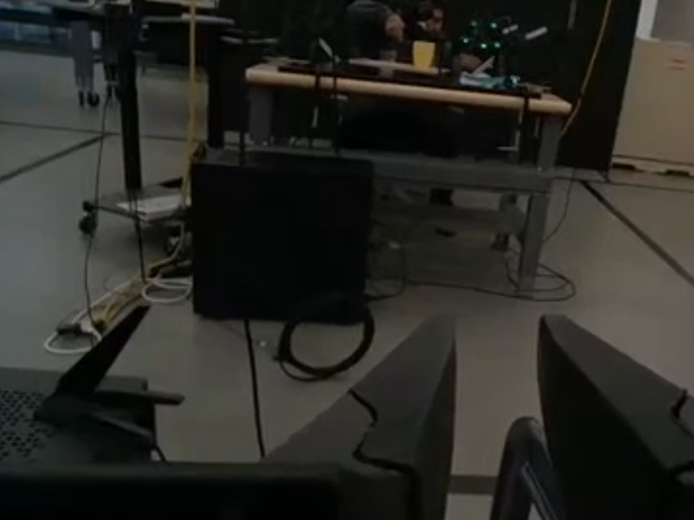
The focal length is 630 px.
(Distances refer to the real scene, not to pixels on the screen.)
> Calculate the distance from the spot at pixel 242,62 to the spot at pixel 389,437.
The segment joining the spot at pixel 242,62 and the spot at pixel 389,437 has a length of 9.1 ft.
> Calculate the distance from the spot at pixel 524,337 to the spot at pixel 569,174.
The segment joining the spot at pixel 524,337 and the spot at pixel 569,174 has a length of 9.8 ft.
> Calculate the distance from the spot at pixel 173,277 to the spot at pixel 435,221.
The segment joining the spot at pixel 173,277 and the spot at pixel 435,221 has a length of 3.9 ft.
